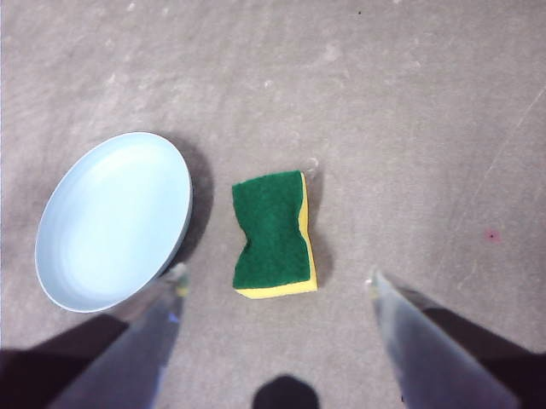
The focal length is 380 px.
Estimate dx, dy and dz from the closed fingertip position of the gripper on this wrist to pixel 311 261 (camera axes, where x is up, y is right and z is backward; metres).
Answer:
(-0.020, 0.026, -0.173)

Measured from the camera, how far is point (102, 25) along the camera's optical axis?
611 mm

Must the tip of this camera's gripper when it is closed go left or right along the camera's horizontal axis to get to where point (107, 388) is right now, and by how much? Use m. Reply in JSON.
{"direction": "left", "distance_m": 0.036}

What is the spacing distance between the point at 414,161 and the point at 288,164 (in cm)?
11.6

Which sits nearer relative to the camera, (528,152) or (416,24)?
(528,152)

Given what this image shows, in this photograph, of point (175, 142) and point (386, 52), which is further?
point (175, 142)

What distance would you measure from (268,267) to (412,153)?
0.517 ft

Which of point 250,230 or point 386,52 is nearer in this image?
point 250,230

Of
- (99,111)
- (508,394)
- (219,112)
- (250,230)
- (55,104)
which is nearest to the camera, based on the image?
(508,394)

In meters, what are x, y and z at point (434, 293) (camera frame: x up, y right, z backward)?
(-0.066, 0.114, -0.285)

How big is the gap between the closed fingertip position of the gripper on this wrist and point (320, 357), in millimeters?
191

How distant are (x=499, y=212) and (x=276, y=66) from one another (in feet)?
0.903

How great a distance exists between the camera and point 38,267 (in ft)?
1.406

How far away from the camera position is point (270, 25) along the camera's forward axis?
18.29 inches

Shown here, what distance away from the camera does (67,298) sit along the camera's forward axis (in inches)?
15.93

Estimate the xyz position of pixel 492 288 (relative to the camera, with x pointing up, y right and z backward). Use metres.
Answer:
(-0.060, 0.150, -0.272)

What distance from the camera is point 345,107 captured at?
37.7 cm

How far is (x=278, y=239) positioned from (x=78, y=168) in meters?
0.288

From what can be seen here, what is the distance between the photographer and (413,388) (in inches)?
4.03

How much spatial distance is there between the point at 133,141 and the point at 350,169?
252 millimetres

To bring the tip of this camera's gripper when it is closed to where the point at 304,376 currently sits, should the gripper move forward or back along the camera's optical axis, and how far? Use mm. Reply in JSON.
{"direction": "forward", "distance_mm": 162}

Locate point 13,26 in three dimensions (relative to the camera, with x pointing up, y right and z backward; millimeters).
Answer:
(345, -520, -746)

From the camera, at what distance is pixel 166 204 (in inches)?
16.20

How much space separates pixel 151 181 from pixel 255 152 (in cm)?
12.7

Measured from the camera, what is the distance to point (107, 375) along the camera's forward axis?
81 mm

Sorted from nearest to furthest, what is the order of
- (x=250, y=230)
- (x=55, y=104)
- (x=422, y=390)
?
(x=422, y=390) < (x=250, y=230) < (x=55, y=104)

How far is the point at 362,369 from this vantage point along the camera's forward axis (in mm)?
283
